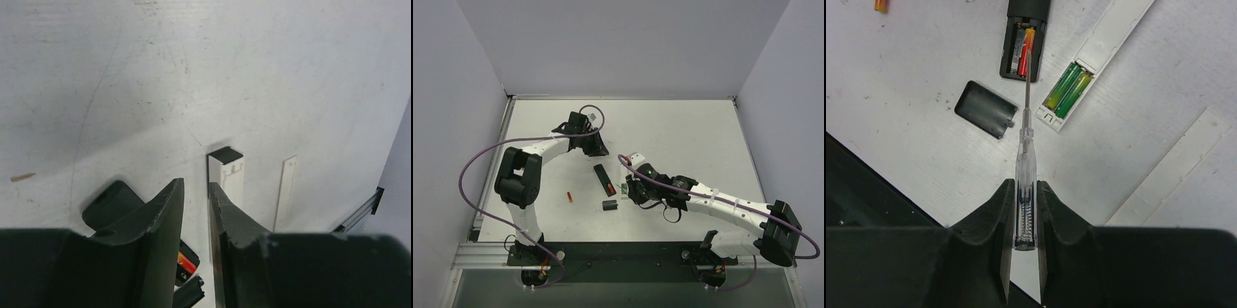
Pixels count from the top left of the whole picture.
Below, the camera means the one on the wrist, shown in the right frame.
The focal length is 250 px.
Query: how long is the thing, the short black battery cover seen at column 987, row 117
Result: Roughly 2.4 inches
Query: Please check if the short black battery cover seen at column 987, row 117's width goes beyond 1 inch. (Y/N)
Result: Y
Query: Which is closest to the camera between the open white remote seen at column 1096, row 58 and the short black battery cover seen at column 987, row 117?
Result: The open white remote
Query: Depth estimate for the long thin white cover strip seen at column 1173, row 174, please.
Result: Roughly 9.3 inches
